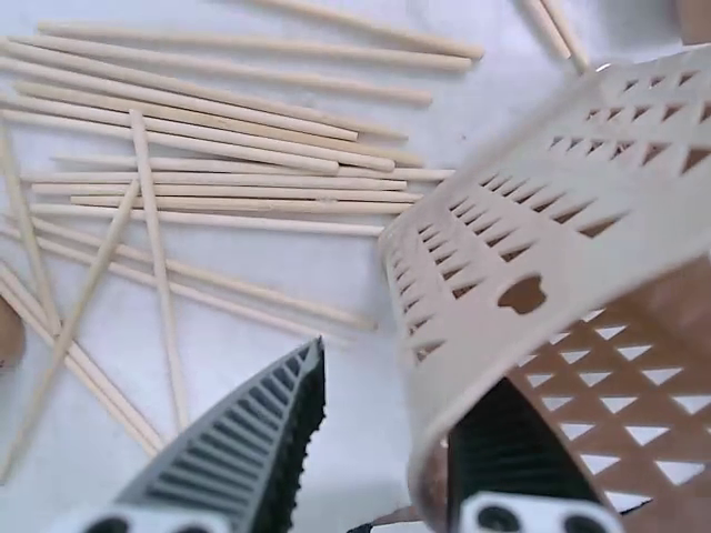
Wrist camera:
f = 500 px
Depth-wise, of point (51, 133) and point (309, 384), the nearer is point (309, 384).
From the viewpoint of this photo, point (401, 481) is 0.274 meters away.
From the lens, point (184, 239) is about 0.231 meters away.
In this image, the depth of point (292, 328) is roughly 0.241 meters.
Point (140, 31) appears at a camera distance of 0.208 meters.
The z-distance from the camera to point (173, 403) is 0.257 meters.
